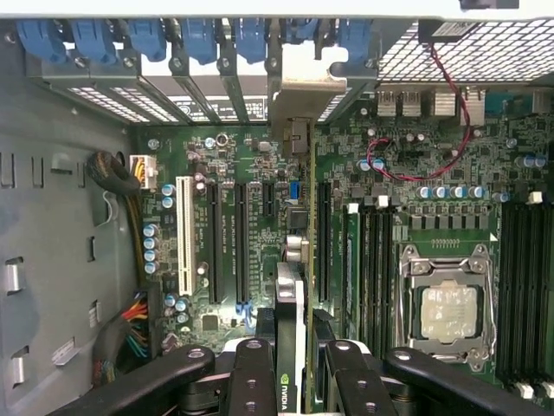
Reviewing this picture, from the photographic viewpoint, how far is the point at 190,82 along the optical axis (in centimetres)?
15.5

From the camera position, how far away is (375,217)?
25.5 cm

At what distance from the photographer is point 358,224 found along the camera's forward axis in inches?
9.73

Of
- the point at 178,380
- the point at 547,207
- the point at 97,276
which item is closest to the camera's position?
the point at 178,380

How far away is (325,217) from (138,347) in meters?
0.158

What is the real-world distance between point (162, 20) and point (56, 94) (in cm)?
7.1

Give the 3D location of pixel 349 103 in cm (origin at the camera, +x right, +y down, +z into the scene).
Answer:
(4.1, -6.1, 19.3)

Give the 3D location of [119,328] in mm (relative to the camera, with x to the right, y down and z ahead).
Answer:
(-95, 70, 205)

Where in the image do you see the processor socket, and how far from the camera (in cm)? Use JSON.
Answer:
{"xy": [447, 308], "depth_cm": 25.8}

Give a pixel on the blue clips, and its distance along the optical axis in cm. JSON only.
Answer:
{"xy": [198, 39], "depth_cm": 12.9}

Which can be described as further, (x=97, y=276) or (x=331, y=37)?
(x=97, y=276)

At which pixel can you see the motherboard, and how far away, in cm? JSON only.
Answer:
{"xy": [260, 172], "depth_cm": 25.5}

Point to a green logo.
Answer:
[284,379]

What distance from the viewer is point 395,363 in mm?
91

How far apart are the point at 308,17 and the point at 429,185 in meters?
0.190

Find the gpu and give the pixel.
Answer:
(293, 285)

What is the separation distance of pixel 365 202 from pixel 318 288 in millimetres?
74

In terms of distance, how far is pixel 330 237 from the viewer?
0.257 meters

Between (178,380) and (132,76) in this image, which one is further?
(132,76)

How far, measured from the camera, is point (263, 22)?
13.0cm

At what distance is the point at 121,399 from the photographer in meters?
0.077

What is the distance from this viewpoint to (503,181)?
259 mm
